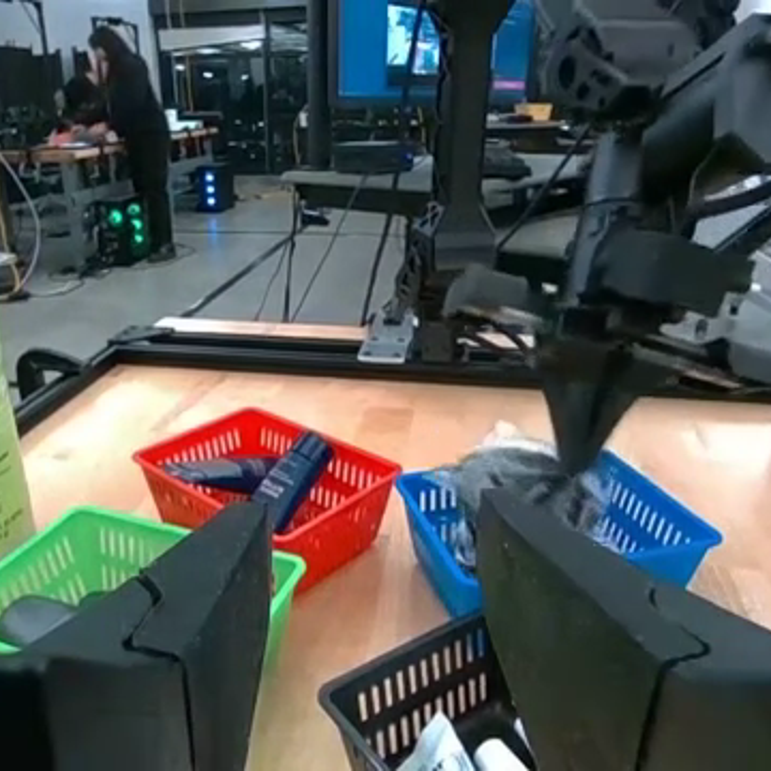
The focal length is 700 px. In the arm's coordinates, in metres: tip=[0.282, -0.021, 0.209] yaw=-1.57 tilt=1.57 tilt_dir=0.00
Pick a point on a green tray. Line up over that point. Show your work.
Green tray: at (84, 555)
Where the gripper would land: below the picture
Error right in the picture ≈ -0.150 m
Error up in the picture ≈ 0.269 m
Picture right, in the arm's axes = (cos(yaw), sin(yaw)) = (cos(-1.57), sin(-1.57)) = (0.001, -1.000)
Picture up, in the arm's axes = (-sin(yaw), cos(yaw)) = (1.000, 0.001)
Move = error right × picture right + error up × picture up = -0.150 × (0.001, -1.000) + 0.269 × (1.000, 0.001) = (0.269, 0.150) m
Target = tip + move = (0.282, -0.021) + (0.269, 0.150) = (0.551, 0.129) m
Length of the move = √(0.269² + 0.150²) = 0.308 m
Lined up before the move (within 0.02 m)? 0.308 ≥ 0.02, so no
